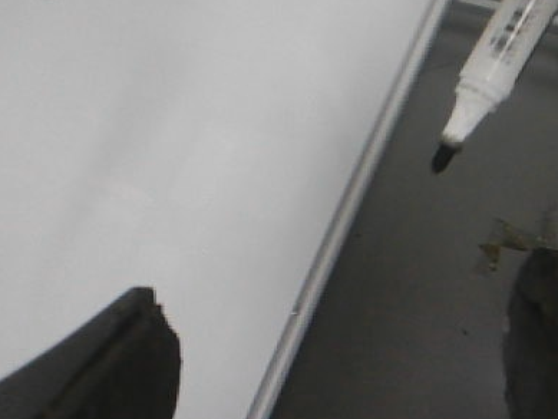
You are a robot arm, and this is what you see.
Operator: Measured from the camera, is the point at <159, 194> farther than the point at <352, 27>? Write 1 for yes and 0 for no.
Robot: 0
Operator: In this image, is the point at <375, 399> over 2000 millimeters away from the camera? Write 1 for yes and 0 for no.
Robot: 0
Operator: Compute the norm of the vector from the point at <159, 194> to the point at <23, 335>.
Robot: about 97 millimeters
